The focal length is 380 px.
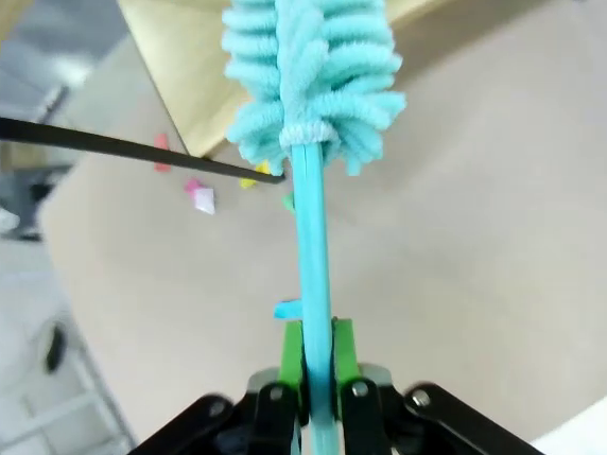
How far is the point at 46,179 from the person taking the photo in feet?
5.457

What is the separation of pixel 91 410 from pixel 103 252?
69.48 inches

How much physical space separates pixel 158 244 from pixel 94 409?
181.4cm

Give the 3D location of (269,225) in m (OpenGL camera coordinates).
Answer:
(-0.037, 0.002, -0.409)

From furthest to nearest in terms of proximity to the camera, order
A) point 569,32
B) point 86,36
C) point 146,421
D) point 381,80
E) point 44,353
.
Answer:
point 44,353
point 86,36
point 146,421
point 569,32
point 381,80

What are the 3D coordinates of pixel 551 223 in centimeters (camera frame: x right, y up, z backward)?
(23.9, 0.5, -31.9)

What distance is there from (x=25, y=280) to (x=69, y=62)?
1.314 meters

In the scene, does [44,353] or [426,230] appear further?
[44,353]

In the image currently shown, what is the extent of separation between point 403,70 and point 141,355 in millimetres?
478

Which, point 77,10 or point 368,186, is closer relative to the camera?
point 368,186

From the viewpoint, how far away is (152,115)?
45.6 centimetres

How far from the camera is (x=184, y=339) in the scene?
0.450 m

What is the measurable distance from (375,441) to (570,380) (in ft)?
1.206

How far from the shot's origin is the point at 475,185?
0.342m

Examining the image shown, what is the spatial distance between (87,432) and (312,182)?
2.334m

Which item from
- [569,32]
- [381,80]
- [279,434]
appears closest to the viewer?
[279,434]

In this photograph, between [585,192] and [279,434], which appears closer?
[279,434]

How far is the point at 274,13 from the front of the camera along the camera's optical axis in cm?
11.3

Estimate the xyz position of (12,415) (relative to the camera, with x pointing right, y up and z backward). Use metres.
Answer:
(-2.225, -1.433, -2.080)

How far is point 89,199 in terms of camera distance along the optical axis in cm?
49.6

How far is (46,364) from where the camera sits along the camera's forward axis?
70.94 inches

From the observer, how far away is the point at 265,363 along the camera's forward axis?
0.417 m

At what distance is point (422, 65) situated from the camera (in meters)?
0.351
